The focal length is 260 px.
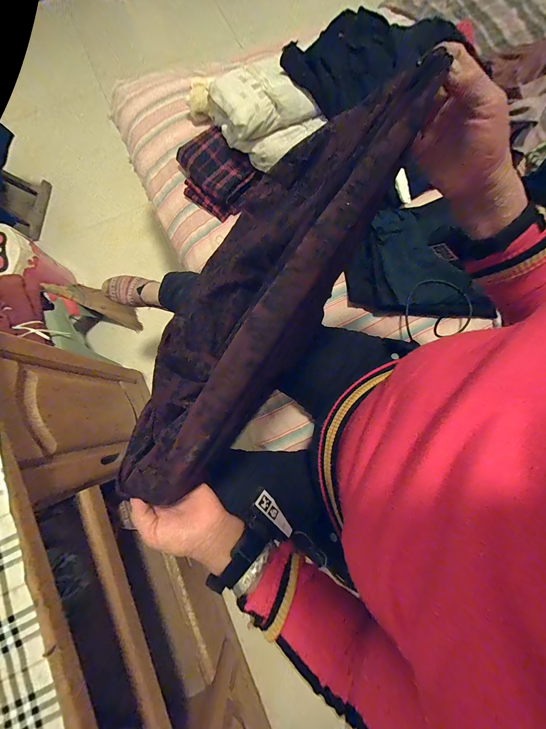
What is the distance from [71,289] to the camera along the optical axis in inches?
42.08

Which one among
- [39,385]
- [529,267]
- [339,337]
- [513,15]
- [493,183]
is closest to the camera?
[493,183]

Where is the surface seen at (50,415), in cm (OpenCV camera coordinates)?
(-49.0, 11.3, 58.6)

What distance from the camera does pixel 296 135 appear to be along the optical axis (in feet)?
1.874

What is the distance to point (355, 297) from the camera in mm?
596

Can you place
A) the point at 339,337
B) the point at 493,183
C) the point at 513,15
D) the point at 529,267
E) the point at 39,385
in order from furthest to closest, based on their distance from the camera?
the point at 513,15
the point at 39,385
the point at 339,337
the point at 529,267
the point at 493,183

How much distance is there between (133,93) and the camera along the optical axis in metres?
0.751

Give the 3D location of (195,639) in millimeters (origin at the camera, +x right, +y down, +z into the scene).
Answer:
(-215, 769, 736)

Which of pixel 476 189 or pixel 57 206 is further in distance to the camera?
pixel 57 206

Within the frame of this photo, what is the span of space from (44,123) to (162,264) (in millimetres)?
1016

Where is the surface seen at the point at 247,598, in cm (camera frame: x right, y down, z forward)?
(-2.7, 25.1, 28.1)

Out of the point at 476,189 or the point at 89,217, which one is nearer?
the point at 476,189

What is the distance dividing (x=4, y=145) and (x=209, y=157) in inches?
46.91

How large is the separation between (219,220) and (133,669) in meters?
0.986

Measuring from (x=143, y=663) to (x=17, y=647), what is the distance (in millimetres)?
303

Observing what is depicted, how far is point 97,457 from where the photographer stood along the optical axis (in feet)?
2.176

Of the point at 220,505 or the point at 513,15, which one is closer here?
the point at 220,505

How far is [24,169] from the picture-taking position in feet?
4.297

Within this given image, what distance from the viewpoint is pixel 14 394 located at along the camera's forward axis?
516 millimetres

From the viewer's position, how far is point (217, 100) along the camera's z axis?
579 millimetres

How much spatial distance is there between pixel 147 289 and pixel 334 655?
0.814 meters

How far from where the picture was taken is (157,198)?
2.366 feet

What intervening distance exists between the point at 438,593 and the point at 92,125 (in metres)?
2.009
